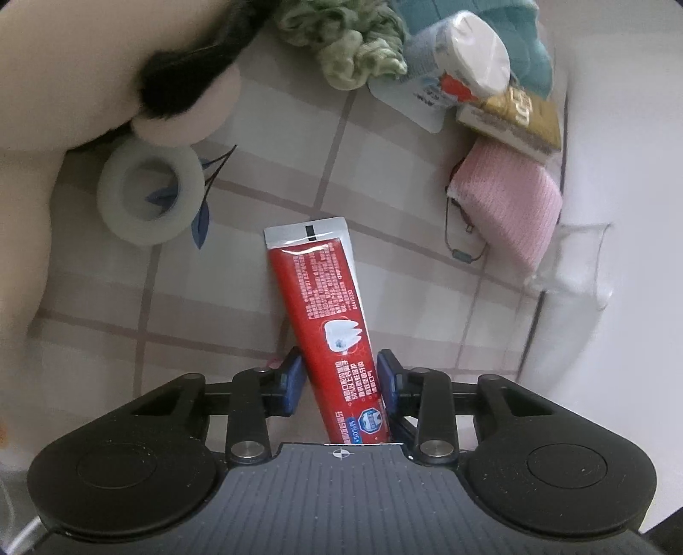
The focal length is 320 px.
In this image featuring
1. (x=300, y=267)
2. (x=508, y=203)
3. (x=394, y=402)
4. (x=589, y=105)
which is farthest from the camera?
(x=589, y=105)

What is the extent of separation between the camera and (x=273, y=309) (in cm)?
15.2

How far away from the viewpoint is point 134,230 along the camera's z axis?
0.115m

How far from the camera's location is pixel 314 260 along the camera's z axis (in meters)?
0.123

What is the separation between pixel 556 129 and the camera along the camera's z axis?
15.8 centimetres

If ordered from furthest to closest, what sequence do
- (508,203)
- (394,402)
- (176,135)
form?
(508,203) > (394,402) > (176,135)

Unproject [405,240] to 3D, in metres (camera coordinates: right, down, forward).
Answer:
(0.037, -0.024, 0.183)

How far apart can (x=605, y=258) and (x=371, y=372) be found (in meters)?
0.254

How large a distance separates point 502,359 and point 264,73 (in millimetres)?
281

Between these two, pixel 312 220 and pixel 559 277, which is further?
pixel 559 277

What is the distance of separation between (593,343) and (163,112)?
35.0 cm

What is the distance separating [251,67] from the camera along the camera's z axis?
0.124 meters

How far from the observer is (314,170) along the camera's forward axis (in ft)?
0.492

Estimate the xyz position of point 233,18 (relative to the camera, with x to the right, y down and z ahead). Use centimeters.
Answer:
(-2.7, -6.5, 5.5)

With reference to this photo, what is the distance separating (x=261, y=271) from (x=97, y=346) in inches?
3.47

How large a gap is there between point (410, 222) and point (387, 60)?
9.4cm

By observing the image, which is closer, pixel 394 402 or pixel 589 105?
pixel 394 402

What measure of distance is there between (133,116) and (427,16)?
0.180 metres

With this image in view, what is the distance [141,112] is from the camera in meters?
0.064

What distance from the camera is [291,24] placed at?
110 mm

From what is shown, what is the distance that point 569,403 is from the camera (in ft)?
0.792

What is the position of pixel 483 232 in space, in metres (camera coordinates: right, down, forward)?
(0.094, -0.033, 0.198)

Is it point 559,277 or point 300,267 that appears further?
point 559,277
